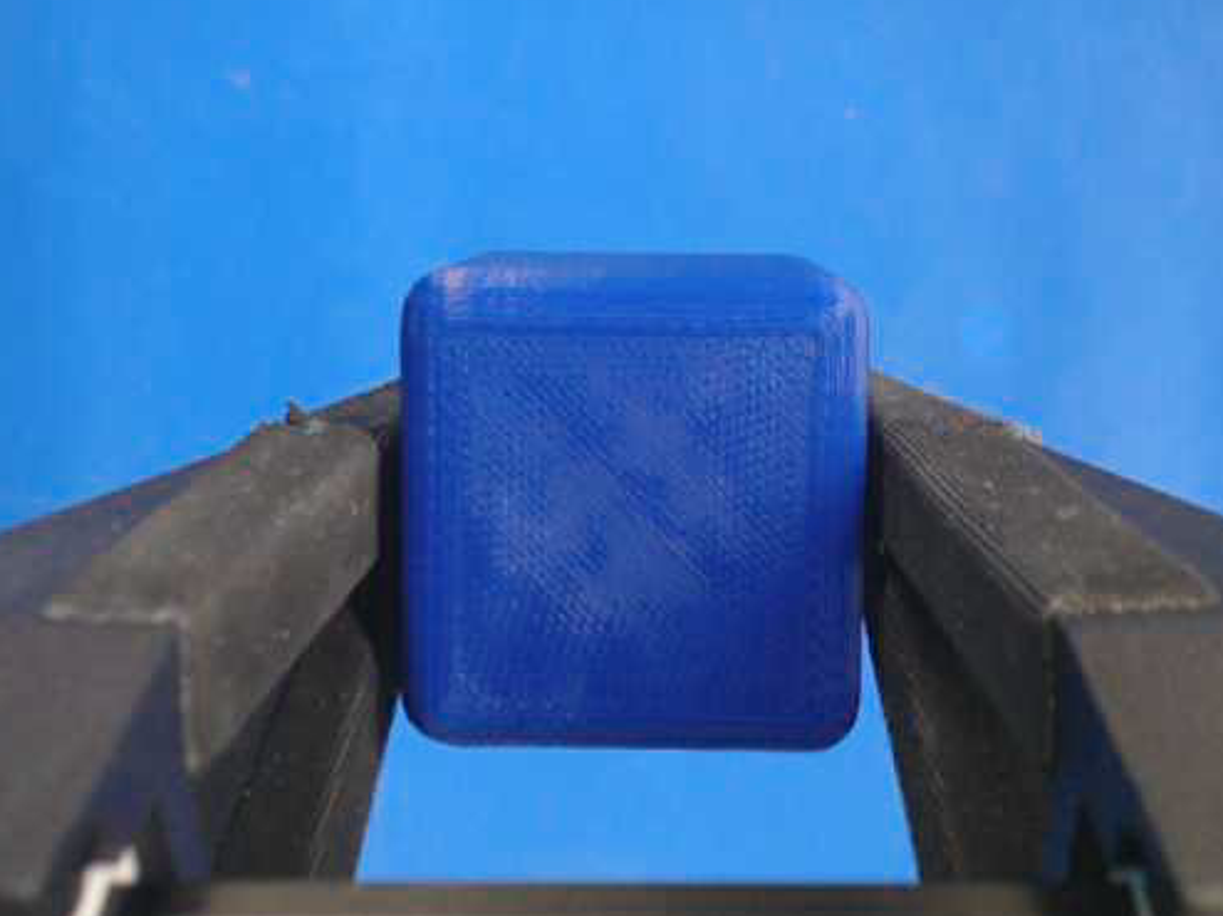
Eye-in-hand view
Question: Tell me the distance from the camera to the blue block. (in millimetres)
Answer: 130 millimeters

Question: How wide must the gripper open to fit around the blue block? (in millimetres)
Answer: 38 millimeters

